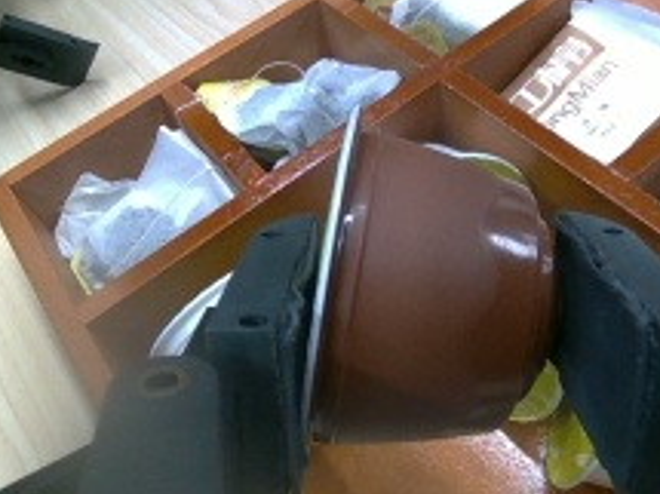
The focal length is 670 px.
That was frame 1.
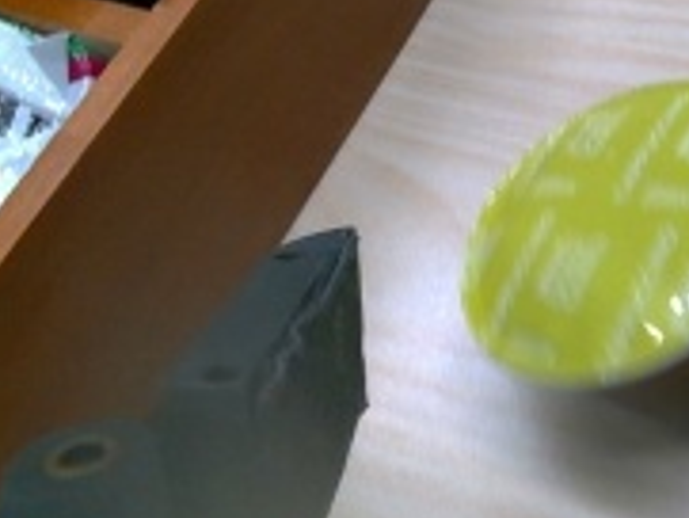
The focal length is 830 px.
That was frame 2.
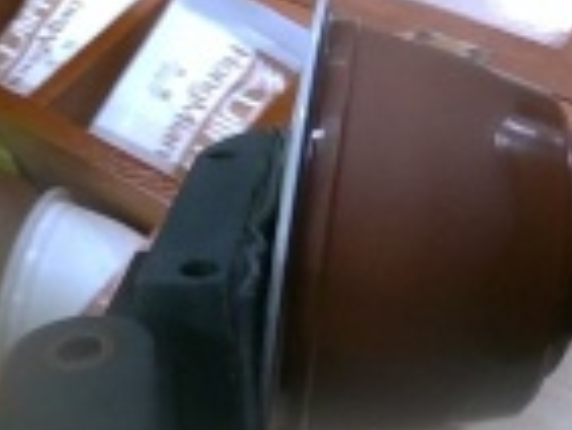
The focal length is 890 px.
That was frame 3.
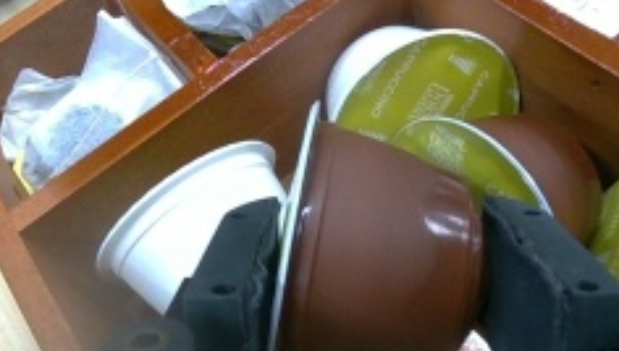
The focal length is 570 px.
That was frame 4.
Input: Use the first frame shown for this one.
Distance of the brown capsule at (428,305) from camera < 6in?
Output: yes
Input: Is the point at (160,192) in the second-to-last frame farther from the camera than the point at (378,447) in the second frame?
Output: yes
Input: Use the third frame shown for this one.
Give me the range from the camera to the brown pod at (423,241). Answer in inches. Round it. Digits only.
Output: 3
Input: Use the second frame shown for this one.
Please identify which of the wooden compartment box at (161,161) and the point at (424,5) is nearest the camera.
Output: wooden compartment box at (161,161)
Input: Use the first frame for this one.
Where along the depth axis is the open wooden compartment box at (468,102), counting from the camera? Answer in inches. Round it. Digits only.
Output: 7
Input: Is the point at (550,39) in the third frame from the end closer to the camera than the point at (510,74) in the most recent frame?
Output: no
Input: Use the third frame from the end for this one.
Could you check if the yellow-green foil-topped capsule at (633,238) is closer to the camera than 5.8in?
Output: yes
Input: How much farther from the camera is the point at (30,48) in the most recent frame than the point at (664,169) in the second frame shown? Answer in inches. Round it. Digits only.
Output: 2
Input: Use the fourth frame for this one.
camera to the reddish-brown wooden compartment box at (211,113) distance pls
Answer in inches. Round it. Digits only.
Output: 6
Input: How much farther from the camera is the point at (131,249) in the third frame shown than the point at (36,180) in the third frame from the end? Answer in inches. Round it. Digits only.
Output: 3
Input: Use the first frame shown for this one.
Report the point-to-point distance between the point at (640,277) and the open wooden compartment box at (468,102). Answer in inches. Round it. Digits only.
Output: 5
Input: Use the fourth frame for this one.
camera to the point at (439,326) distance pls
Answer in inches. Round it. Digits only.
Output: 3
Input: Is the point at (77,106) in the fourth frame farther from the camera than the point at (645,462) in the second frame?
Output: yes
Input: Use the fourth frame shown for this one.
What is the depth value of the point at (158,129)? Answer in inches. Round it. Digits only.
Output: 5
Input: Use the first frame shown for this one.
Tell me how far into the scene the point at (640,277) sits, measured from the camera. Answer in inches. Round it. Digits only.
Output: 3
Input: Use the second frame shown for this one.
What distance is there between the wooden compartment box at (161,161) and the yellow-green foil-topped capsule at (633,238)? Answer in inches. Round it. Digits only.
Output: 3
